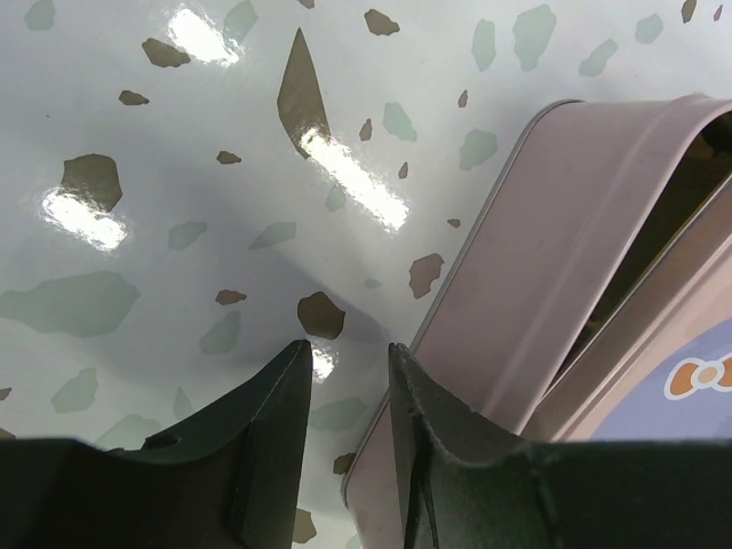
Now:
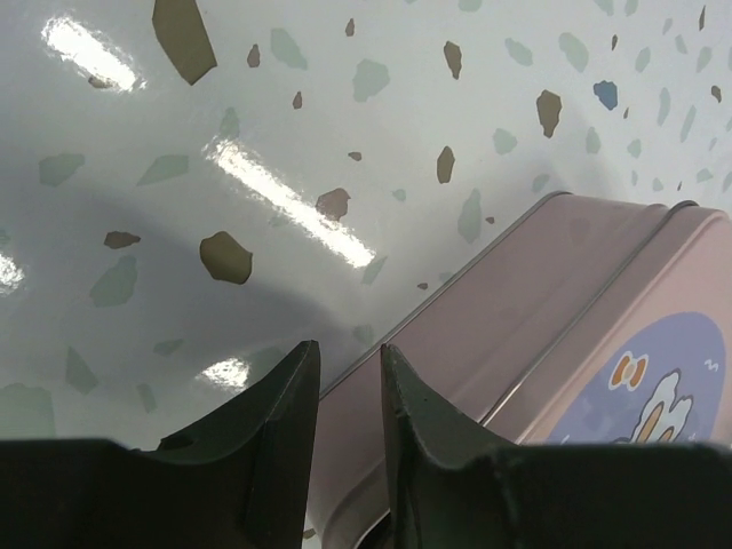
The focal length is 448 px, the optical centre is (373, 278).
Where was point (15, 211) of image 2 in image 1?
[146, 271]
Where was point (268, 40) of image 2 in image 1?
[381, 114]
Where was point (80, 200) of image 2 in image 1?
[199, 262]
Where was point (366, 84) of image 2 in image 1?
[473, 153]
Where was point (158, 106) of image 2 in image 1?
[274, 179]
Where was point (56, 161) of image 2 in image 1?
[183, 229]
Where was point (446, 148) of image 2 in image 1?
hidden
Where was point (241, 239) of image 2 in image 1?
[336, 299]
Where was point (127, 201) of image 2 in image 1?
[238, 264]
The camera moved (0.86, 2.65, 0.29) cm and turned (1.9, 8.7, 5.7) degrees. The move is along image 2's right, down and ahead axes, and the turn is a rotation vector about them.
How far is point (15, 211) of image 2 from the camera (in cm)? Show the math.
Same point in image 1: (146, 271)
Lens distortion: small
With the camera's turn undone = (146, 271) rotated by (-1.9, -8.7, -5.7) degrees = (54, 314)
Parallax in y = 314 − 211 = 103 px
Pixels from centre = 314 − 278 = 36 px
Depth = (focal length × move down − pixels from centre × move ahead) / parallax = (448 × 2.65 − 36 × 0.29) / 103 = (1187.2 − 10.44) / 103 = 1176.76 / 103 = 11.4 cm
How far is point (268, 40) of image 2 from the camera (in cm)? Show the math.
Same point in image 1: (381, 114)
Lens distortion: small
With the camera's turn undone = (381, 114) rotated by (-1.9, -8.7, -5.7) degrees = (297, 132)
Parallax in y = 132 − 40 = 92 px
Pixels from centre = 132 − 278 = -146 px
Depth = (focal length × move down − pixels from centre × move ahead) / parallax = (448 × 2.65 − (-146) × 0.29) / 92 = (1187.2 − (-42.34)) / 92 = 1229.54 / 92 = 13.4 cm
